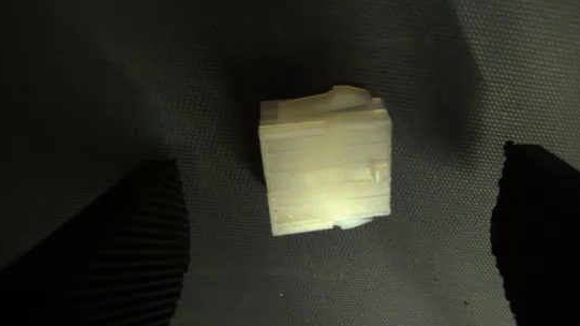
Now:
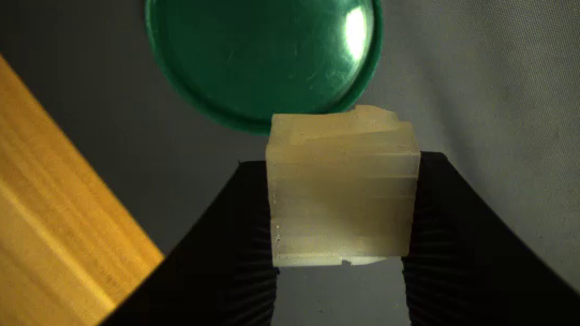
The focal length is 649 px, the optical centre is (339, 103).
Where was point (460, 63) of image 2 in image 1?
out of view
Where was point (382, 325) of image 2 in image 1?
out of view
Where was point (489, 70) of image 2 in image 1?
out of view
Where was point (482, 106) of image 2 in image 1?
out of view
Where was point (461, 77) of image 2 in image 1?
out of view
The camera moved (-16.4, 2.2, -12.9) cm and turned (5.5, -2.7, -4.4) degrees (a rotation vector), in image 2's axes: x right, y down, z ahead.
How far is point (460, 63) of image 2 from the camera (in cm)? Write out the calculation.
In image 1: out of view, so can't triangulate
Estimated depth: about 29.7 cm
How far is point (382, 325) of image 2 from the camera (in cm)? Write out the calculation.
In image 1: out of view, so can't triangulate
Estimated depth: about 35.5 cm
